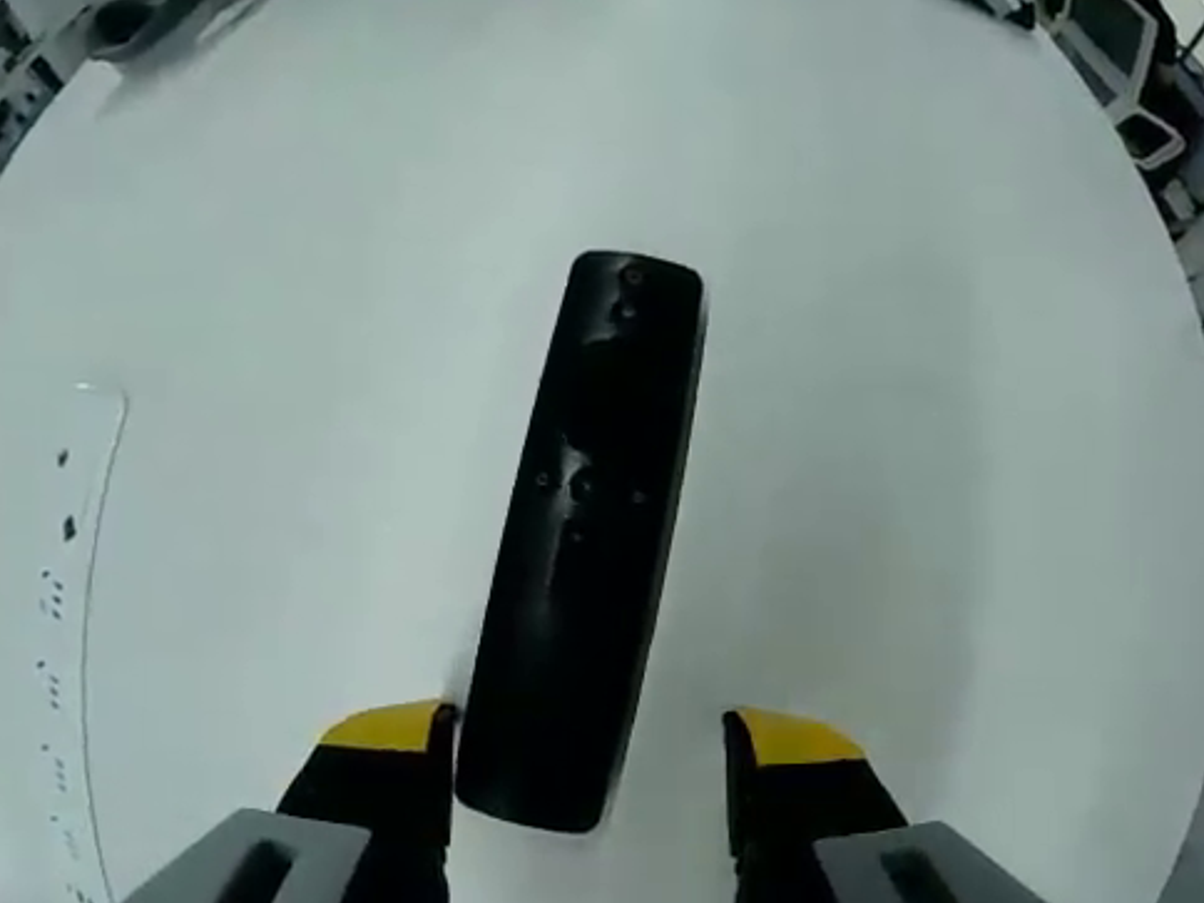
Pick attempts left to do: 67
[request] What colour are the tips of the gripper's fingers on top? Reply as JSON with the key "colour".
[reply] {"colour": "yellow"}
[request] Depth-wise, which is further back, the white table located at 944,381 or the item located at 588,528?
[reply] The white table
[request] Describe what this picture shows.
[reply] A gripper with two fingers is held over a white surface where a long black object that looks like a remote control is lying, with a clear item with dark marks on the left.
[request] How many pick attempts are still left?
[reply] There are 67 pick attempts left.
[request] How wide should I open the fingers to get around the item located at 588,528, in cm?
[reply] 3.9 cm
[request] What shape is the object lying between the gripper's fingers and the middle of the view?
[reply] A long rectangle with rounded corners
